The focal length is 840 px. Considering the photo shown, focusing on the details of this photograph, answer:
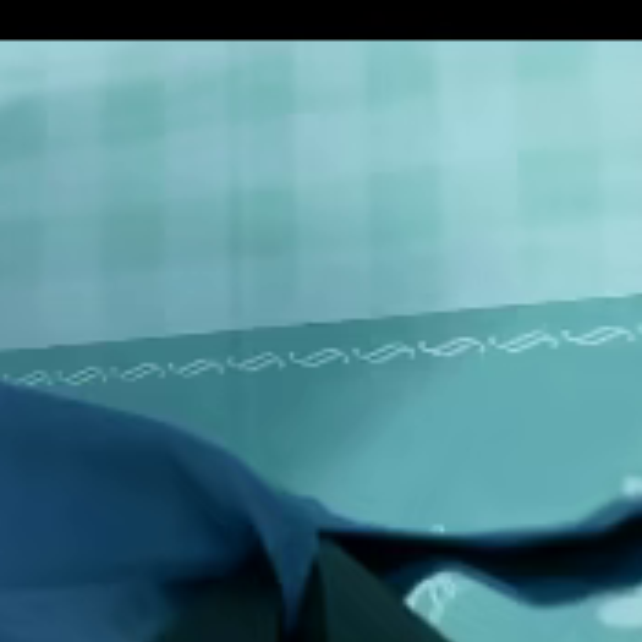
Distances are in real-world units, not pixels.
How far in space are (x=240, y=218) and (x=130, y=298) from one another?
0.08 metres

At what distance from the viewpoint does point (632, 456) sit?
1.354ft

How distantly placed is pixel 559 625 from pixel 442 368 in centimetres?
13.9

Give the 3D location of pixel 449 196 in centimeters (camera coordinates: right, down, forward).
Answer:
(7.0, -6.7, 46.8)

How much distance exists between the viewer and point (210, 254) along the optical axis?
1.615 feet

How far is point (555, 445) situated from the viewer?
1.382 ft

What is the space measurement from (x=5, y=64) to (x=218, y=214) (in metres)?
0.19

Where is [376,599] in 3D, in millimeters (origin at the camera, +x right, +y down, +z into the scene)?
(10, 51, 151)

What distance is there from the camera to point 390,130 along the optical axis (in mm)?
487

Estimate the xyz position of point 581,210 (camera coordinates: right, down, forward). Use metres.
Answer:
(0.135, -0.057, 0.450)

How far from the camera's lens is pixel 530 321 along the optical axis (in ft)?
1.45

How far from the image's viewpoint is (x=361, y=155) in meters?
0.49

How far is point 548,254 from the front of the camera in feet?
1.47

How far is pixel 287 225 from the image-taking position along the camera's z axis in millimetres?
486

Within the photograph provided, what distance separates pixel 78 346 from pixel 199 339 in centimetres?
7.7

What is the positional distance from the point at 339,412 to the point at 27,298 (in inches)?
8.25

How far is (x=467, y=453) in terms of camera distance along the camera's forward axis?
0.43 meters

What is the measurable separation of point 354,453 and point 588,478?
118 mm
